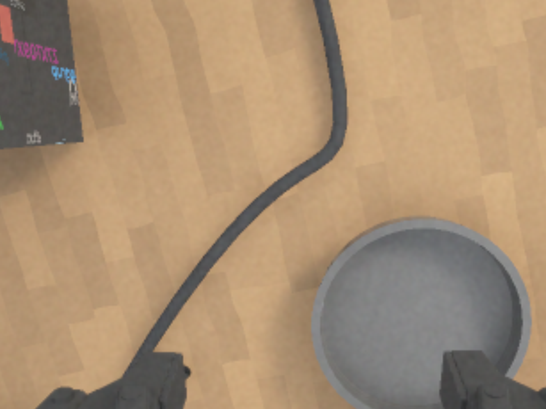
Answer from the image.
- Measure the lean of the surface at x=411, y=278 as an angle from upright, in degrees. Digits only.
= 90
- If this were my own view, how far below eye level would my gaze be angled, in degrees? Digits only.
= 80
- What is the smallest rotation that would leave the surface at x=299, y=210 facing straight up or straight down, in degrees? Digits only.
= 0
